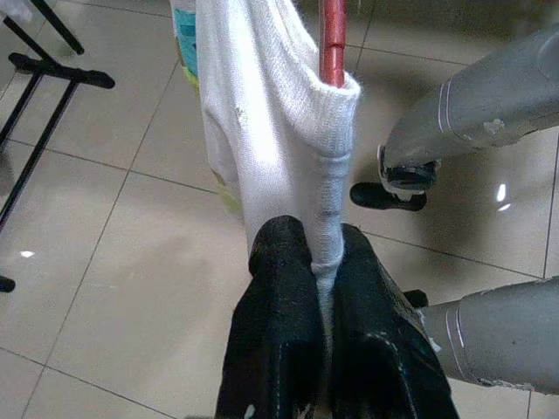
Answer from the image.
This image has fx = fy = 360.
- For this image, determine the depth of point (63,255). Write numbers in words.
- Ninety-two centimetres
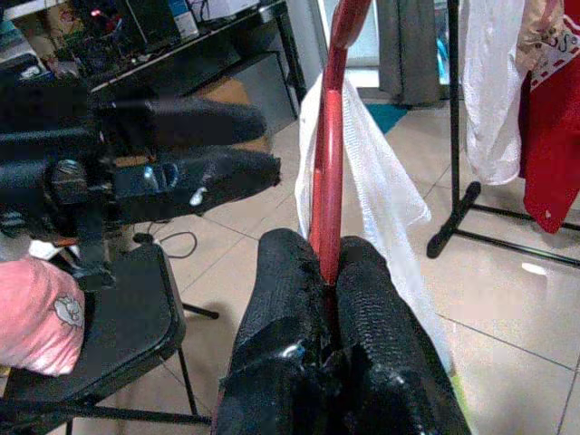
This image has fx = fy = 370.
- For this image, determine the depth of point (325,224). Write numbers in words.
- Eight centimetres
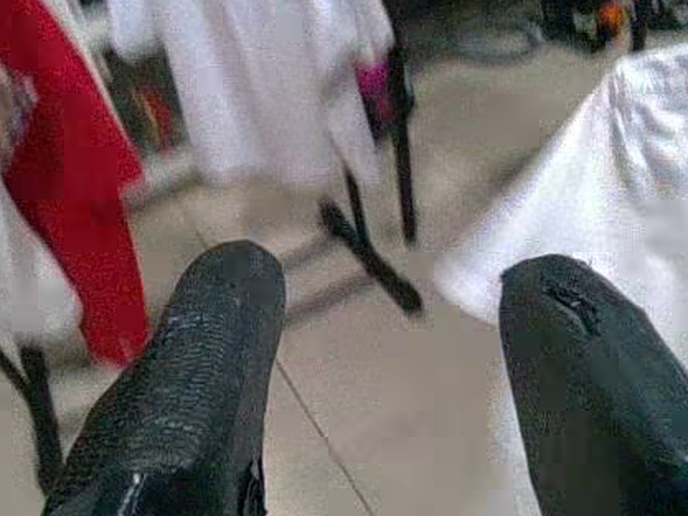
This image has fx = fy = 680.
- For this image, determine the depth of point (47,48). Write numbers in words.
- Seventy-three centimetres
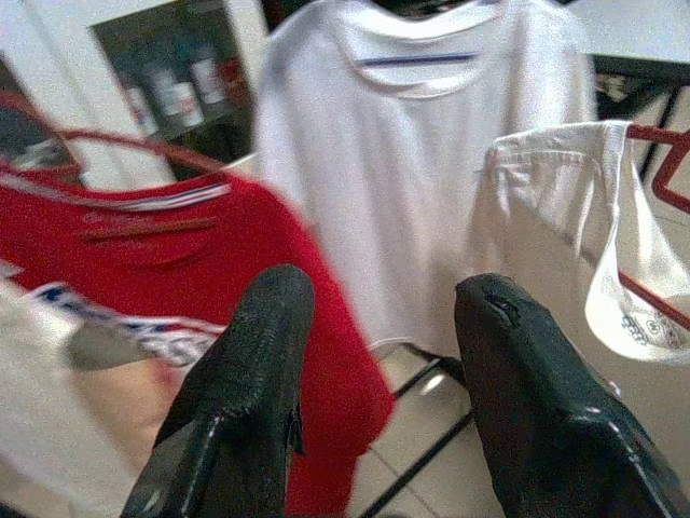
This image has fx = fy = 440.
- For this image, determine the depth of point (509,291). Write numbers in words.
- Eight centimetres
